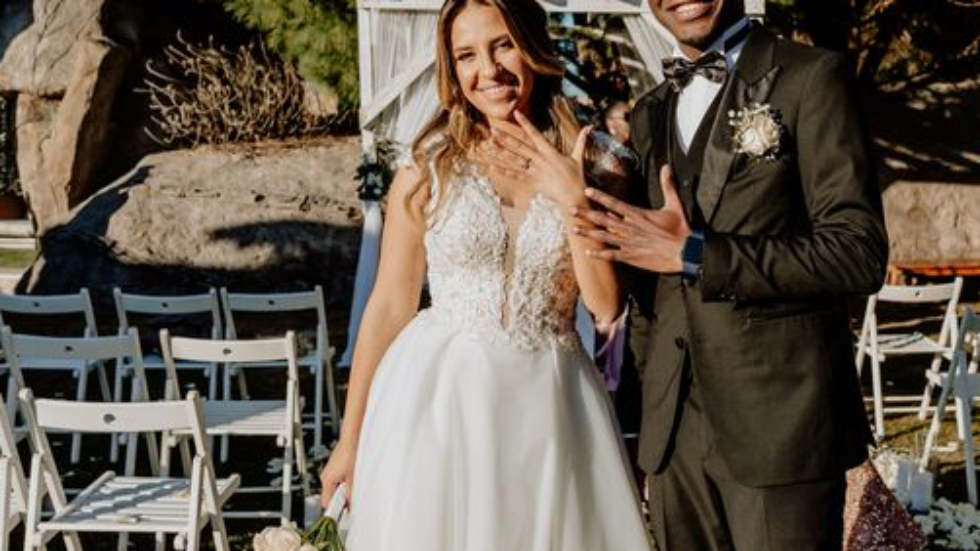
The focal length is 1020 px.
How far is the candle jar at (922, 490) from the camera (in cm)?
496.9
